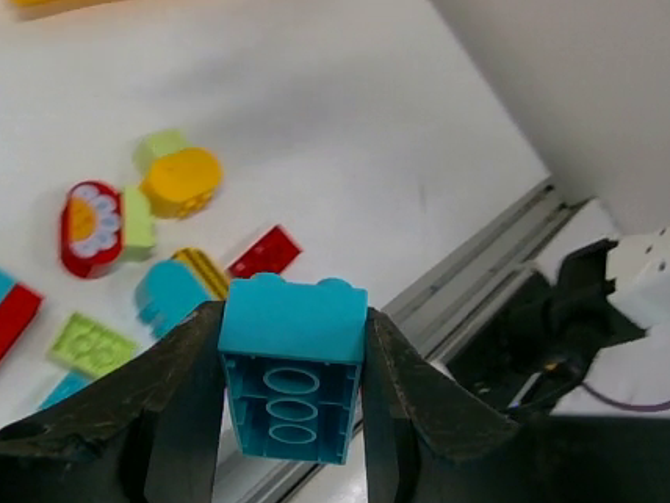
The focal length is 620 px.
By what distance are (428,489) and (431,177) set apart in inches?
24.71

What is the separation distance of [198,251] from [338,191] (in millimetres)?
182

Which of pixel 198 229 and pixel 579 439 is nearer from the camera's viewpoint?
pixel 579 439

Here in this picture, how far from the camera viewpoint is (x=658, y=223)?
0.777 meters

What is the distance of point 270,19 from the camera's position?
62.7 cm

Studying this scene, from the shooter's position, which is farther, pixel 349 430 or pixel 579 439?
pixel 349 430

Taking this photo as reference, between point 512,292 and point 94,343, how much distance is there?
1.410 ft

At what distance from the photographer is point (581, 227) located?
771 millimetres

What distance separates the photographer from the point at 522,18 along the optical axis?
30.77 inches

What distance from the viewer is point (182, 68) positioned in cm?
54.3

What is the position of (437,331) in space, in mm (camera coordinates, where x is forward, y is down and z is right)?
(601, 78, 99)

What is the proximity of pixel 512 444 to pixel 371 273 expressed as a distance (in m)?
0.532

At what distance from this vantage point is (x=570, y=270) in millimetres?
544

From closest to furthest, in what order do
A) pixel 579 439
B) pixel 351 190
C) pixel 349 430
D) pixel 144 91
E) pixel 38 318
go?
pixel 579 439
pixel 349 430
pixel 38 318
pixel 144 91
pixel 351 190

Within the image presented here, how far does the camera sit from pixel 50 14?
491mm

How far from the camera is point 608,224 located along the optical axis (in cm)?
80.6

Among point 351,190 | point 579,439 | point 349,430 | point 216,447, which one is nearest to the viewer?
point 579,439

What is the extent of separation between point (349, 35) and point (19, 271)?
443 mm

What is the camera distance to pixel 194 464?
0.341ft

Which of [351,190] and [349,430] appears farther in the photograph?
[351,190]

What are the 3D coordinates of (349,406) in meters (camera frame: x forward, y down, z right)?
(0.151, 0.038, 0.004)

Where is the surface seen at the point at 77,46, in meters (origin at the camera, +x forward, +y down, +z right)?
(0.495, -0.168, -0.211)

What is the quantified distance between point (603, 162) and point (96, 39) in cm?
61.6
